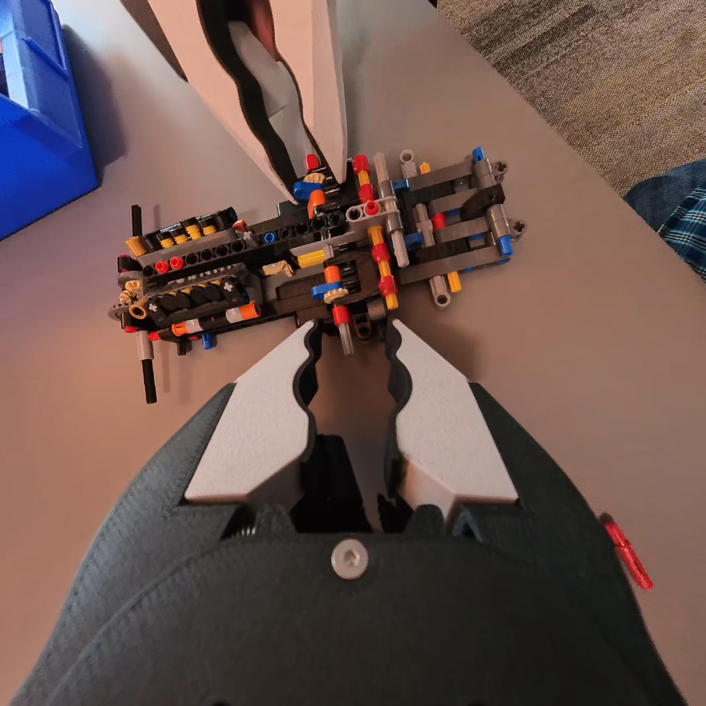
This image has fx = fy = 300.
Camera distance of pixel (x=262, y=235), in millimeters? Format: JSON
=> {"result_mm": 141}
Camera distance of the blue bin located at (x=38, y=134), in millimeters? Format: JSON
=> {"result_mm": 164}
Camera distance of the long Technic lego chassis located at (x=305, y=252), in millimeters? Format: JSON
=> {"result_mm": 147}
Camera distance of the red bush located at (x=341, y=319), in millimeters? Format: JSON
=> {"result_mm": 135}
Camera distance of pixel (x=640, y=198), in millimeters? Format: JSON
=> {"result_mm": 256}
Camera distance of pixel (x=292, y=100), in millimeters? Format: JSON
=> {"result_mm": 192}
